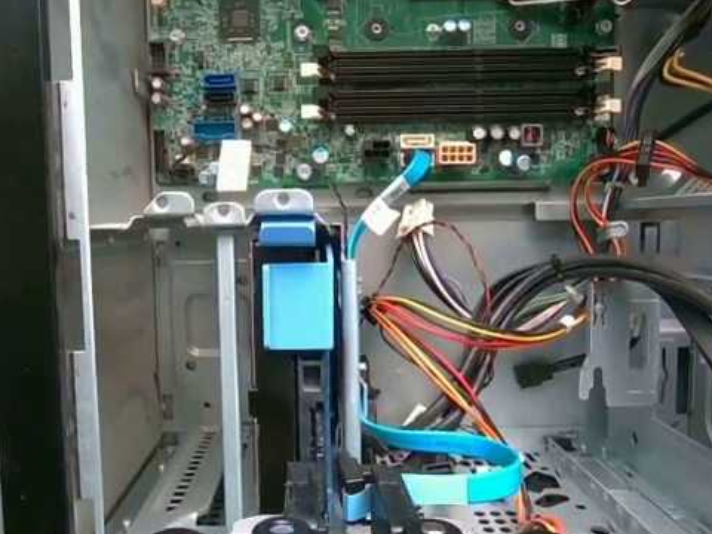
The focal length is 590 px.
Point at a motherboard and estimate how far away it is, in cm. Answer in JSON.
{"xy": [343, 36], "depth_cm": 30.5}
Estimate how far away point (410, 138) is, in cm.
30.3
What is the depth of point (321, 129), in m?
0.307
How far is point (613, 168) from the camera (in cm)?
30.1
